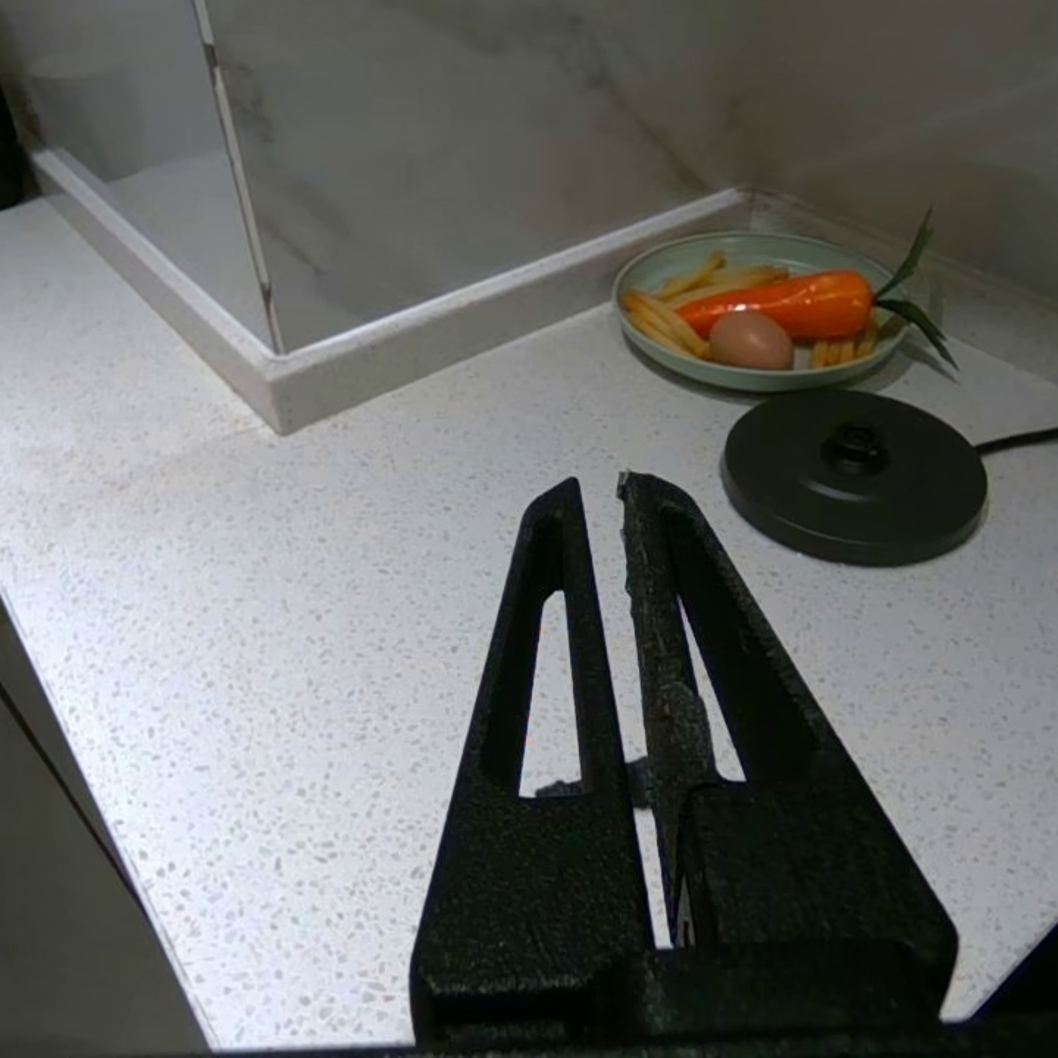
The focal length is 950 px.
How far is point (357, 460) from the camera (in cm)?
55.5
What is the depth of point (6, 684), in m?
0.556
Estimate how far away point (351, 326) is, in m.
0.585
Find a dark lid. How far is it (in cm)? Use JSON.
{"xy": [855, 479], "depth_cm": 50.0}
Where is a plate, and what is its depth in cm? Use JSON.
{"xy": [751, 247], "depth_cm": 69.2}
